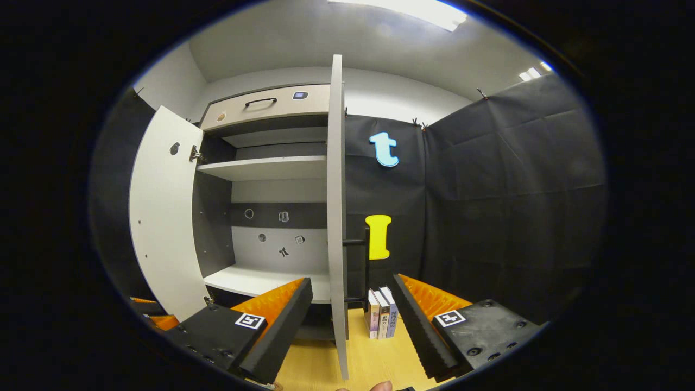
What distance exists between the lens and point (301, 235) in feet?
1.981

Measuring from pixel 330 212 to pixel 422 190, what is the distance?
75.8cm

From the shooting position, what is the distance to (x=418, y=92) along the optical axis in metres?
1.093

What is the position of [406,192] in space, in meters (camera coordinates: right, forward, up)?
(0.280, 0.811, 0.040)

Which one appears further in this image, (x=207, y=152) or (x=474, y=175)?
(x=474, y=175)

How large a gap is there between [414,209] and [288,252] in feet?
1.956

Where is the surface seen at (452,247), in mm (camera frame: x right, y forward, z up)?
(446, 634, -235)

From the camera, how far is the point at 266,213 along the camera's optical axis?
1.949ft

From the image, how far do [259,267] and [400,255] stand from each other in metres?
0.620

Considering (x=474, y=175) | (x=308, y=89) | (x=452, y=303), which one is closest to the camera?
(x=452, y=303)

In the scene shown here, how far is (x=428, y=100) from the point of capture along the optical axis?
1086 millimetres

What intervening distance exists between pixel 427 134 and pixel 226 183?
1008mm

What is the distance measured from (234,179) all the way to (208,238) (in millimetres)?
262

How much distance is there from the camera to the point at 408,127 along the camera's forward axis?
0.891 m

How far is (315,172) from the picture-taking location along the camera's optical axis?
534 millimetres

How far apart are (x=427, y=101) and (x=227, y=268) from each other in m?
1.694

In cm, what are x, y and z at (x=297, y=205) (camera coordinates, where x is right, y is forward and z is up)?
(-18.4, 61.0, -2.3)

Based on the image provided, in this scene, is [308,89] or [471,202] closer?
[308,89]

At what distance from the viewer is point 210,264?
0.405m

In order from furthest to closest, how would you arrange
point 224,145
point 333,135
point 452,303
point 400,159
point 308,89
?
point 400,159 > point 224,145 > point 308,89 > point 333,135 > point 452,303

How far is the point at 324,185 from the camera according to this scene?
62.5 cm

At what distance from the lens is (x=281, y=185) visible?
1.994 ft

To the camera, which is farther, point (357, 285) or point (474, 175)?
point (357, 285)
